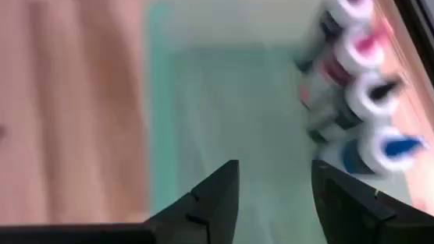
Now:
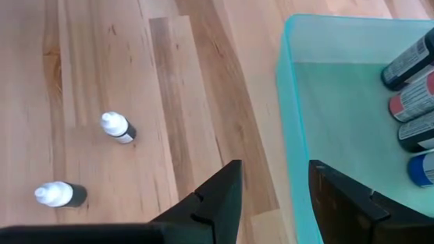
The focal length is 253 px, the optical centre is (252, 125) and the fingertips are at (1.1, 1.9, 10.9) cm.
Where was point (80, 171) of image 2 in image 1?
out of view
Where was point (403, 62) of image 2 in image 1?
[308, 43]
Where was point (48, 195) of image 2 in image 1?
out of view
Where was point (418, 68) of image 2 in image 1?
[319, 50]
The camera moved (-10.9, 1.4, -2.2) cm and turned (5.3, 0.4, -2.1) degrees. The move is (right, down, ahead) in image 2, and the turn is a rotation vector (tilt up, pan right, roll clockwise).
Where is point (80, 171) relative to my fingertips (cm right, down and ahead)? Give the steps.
Same point in image 1: out of view, so can't triangulate
Depth by eye ≈ 22.0 cm
Right of the camera ≈ -15.2 cm
Down from the camera ≈ 4.1 cm
Offset = (right, down, depth) - fingertips = (-15.2, 4.1, 22.0) - (1.1, 1.9, 10.9) = (-16.3, 2.2, 11.1) cm
Between the fingers? no
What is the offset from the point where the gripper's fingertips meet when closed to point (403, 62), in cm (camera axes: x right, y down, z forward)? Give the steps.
Same point in image 1: (308, 43)
Lens distortion: small
Without the rotation = (308, 43) rotated by (-5.3, -0.4, 2.1) degrees = (307, 70)
Disparity in x = 307 - 403 = -96 px
Pixels from centre = 307 - 252 = 55 px
Depth = (focal length × move right - pixels from centre × move ahead) / disparity = (253 × (-10.9) - 55 × (-2.2)) / (-96) = (-2757.7 - (-121)) / (-96) = -2636.7 / (-96) = 27.5 cm
Right of the camera ≈ 16.6 cm
Down from the camera ≈ -6.9 cm
Offset = (right, down, depth) - fingertips = (16.6, -6.9, 27.5) - (1.1, 1.9, 10.9) = (15.5, -8.8, 16.6) cm
Between the fingers? no
